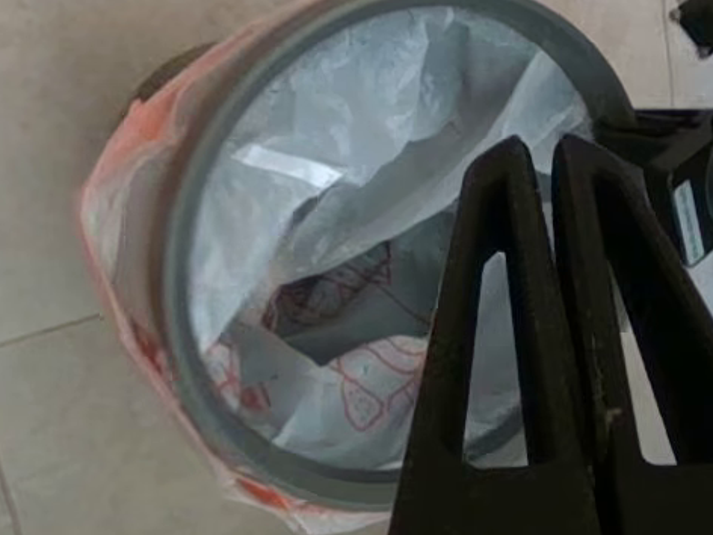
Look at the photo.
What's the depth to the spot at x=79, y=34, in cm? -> 65.6
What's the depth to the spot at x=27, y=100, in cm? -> 65.4
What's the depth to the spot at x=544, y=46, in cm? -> 44.5
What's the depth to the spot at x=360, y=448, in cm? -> 49.9
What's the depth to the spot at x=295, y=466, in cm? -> 44.3
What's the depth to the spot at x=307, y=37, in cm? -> 39.7
